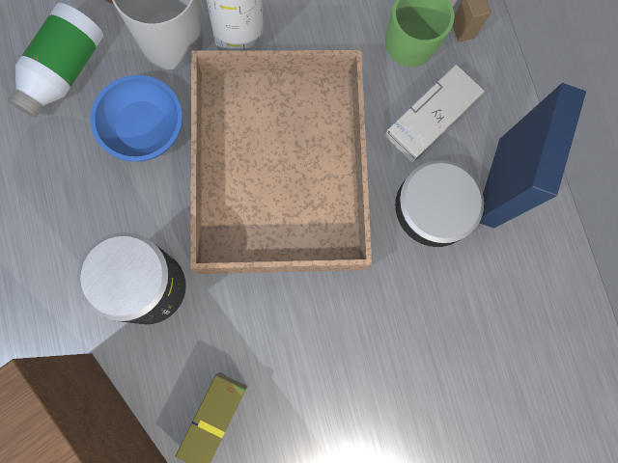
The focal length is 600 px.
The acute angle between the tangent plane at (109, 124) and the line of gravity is 52°.
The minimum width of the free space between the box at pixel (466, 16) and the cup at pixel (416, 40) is 2cm.
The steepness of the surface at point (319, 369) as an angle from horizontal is 0°.
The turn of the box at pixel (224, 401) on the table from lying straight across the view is 64°.
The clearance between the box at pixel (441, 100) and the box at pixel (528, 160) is 5cm.
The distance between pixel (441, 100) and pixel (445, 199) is 11cm.
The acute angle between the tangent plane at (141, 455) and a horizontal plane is 90°.
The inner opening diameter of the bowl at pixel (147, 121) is 8cm.
